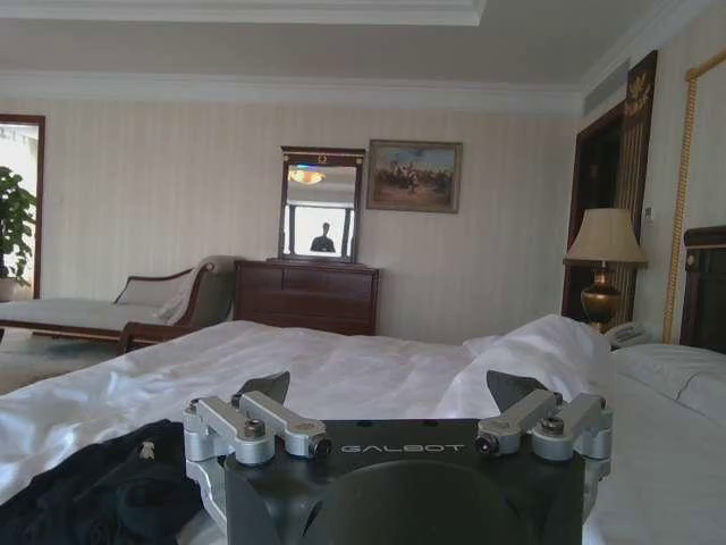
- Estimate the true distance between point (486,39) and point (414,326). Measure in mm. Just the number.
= 2248
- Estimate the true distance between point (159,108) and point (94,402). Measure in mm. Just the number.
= 3747
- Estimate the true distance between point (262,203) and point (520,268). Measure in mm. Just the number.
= 2302
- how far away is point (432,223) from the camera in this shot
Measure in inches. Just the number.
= 151.0
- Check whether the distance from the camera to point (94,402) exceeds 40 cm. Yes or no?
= Yes.
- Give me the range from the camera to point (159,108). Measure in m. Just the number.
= 4.024
